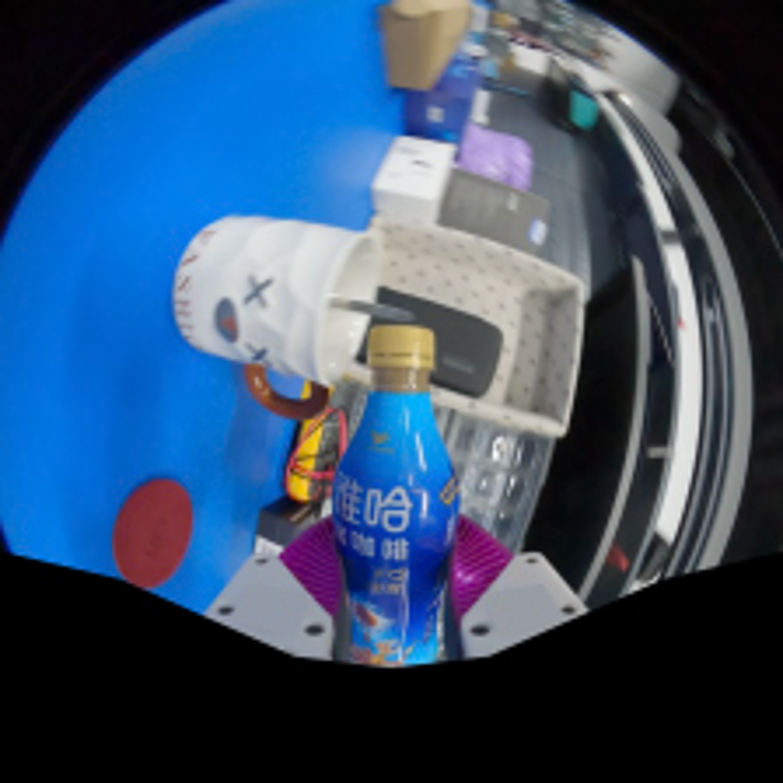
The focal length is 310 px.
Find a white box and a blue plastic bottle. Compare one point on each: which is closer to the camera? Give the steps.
White box: pixel (410, 180), depth ≈ 36.7 cm
Blue plastic bottle: pixel (396, 512), depth ≈ 9.4 cm
Depths: 9.4 < 36.7
Closer to the camera: blue plastic bottle
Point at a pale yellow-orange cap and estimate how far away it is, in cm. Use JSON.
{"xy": [389, 347], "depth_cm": 10.2}
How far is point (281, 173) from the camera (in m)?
0.167
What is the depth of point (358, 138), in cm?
25.0
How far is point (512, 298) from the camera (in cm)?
47.1
